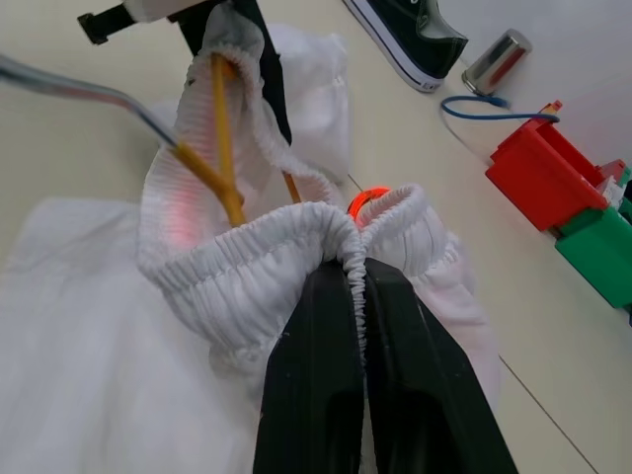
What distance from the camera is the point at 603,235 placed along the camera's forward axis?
442mm

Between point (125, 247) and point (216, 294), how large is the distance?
15.8cm

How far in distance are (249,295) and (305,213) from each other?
0.074 feet

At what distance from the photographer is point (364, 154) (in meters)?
0.38

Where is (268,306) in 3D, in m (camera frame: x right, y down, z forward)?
(-0.010, 0.016, 0.089)

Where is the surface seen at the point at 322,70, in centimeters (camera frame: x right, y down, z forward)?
(0.8, -14.1, 32.8)

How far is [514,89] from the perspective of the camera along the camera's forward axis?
1.986 feet

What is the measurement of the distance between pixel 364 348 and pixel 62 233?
0.20 m

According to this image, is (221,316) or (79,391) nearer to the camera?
(221,316)

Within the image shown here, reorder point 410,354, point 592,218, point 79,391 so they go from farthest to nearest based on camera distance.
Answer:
point 592,218 → point 79,391 → point 410,354

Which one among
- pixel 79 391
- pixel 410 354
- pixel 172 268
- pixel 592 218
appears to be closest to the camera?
pixel 410 354

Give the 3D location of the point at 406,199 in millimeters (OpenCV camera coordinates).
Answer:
(28, -11, 115)

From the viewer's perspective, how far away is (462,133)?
0.51 meters

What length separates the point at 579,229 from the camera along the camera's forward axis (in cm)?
45.9

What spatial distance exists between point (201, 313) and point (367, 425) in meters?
0.04

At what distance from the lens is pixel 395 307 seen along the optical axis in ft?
0.23

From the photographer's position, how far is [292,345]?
0.06 meters

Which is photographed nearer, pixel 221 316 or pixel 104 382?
pixel 221 316

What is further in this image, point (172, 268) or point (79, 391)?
point (79, 391)

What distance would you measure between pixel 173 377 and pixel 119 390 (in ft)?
0.08

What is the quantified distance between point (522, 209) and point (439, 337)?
48.4 cm

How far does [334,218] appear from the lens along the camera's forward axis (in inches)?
3.44

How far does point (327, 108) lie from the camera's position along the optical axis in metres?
0.32
